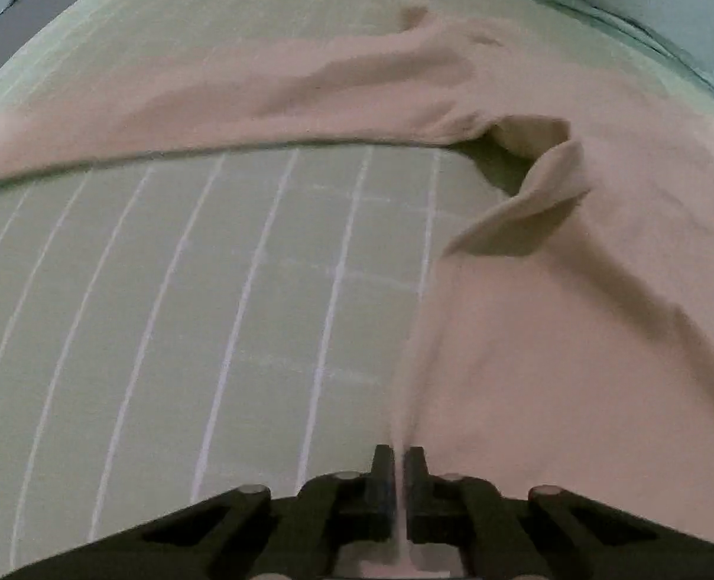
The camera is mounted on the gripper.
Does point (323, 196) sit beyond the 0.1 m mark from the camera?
Yes

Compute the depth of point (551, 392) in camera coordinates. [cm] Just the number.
15.8

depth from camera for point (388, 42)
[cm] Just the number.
26.5

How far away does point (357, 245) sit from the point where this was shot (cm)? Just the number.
18.6

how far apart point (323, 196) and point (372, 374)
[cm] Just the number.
8.7

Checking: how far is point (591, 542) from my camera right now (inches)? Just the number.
2.4

